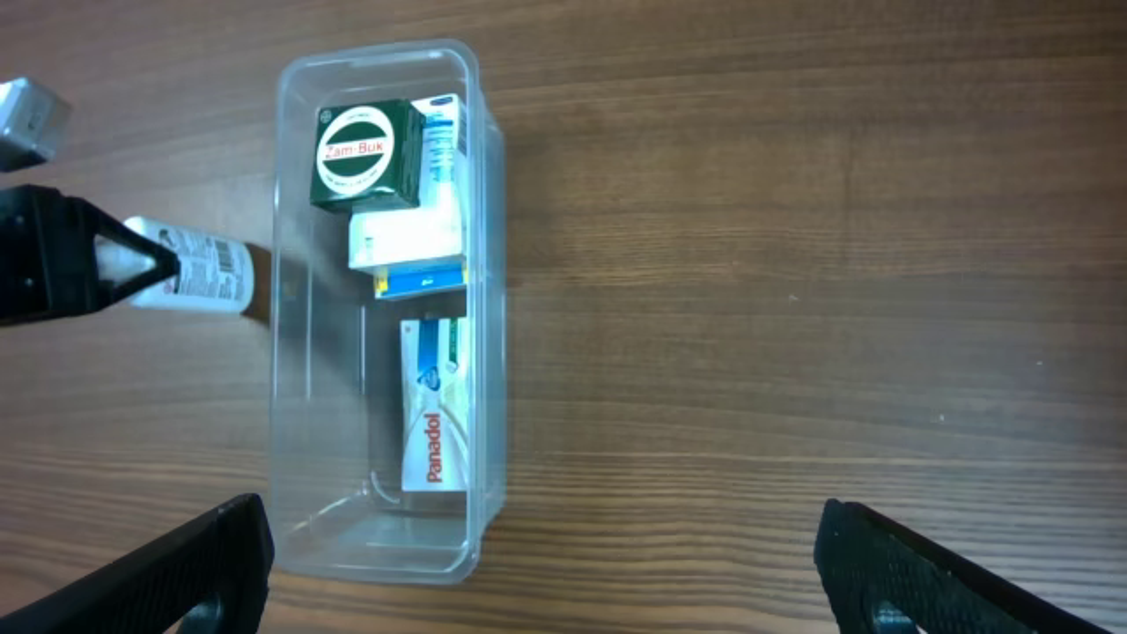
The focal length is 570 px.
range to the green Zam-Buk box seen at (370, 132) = 344 mm.
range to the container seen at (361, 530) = 389 mm.
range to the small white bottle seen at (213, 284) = 421 mm.
